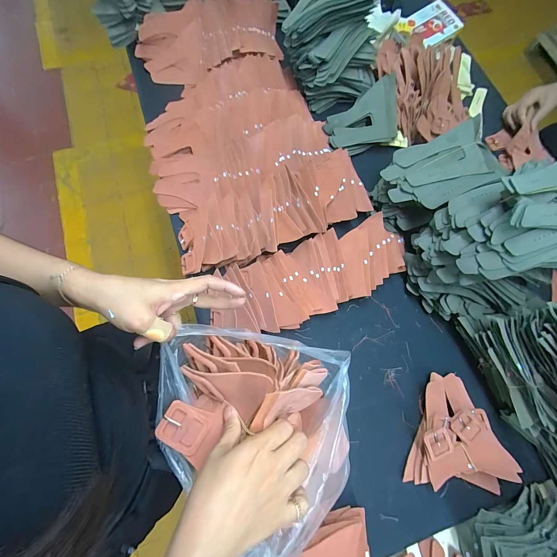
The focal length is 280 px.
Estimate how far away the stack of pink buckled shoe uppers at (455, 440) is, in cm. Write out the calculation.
Edges: (436, 372), (436, 491)
Real size ≈ 22.2 cm
Size in the image = 491 - 372 = 119 px
Distance from the camera = focal length × real size / size in the image = 280 × 22.2 / 119 = 52.2 cm
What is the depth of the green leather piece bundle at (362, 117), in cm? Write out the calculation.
Edges: (323, 129), (394, 76)
Real size ≈ 23.2 cm
Size in the image = √((394 - 323)² + (129 - 76)²) = 89 px
Distance from the camera = focal length × real size / size in the image = 280 × 23.2 / 89 = 73.0 cm
